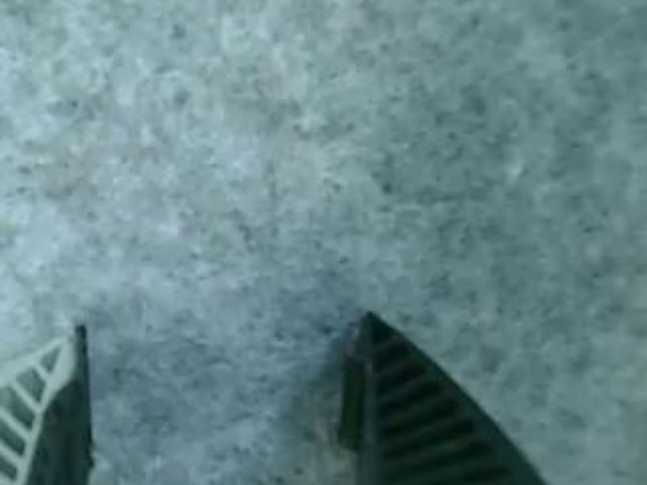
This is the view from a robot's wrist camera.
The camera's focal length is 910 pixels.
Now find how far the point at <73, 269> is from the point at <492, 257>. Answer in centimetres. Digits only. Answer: 5.3
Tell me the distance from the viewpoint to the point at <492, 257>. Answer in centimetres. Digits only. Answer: 11.9
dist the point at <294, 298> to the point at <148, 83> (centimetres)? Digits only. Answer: 3.3
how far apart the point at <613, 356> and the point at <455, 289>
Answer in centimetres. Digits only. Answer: 2.4
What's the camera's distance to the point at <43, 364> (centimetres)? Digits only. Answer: 10.9
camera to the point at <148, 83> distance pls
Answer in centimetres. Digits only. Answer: 10.7
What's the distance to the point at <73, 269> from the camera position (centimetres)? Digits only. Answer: 11.3
